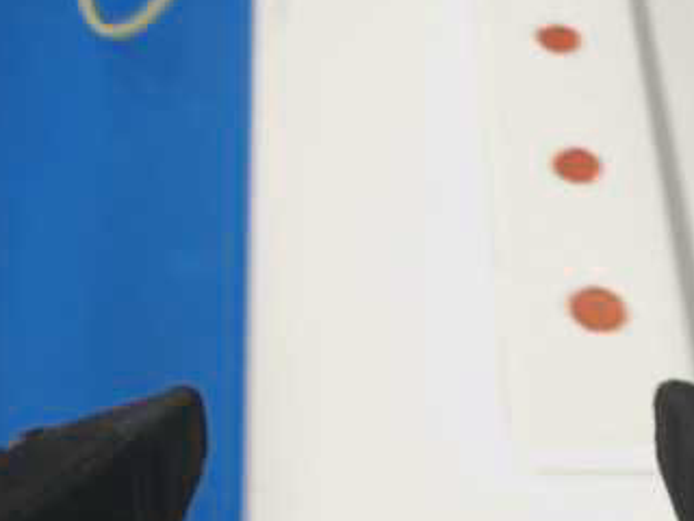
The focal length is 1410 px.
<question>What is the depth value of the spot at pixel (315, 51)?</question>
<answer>Along the camera's viewing axis, the spot at pixel (315, 51) is 532 millimeters out.</answer>
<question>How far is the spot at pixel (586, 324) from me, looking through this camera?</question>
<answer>The spot at pixel (586, 324) appears at a camera distance of 444 millimeters.</answer>
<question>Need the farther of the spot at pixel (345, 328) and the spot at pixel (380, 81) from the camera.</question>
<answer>Of the spot at pixel (345, 328) and the spot at pixel (380, 81), the more remote from the camera is the spot at pixel (380, 81).</answer>
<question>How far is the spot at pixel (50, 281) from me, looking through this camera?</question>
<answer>The picture puts the spot at pixel (50, 281) at a depth of 464 millimeters.</answer>
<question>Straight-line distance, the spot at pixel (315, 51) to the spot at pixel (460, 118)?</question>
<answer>The distance separating the spot at pixel (315, 51) and the spot at pixel (460, 118) is roughly 62 millimeters.</answer>
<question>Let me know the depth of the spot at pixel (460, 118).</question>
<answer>The spot at pixel (460, 118) is at a depth of 510 millimeters.</answer>
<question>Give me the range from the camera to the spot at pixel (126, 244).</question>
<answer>The spot at pixel (126, 244) is at a depth of 474 millimeters.</answer>
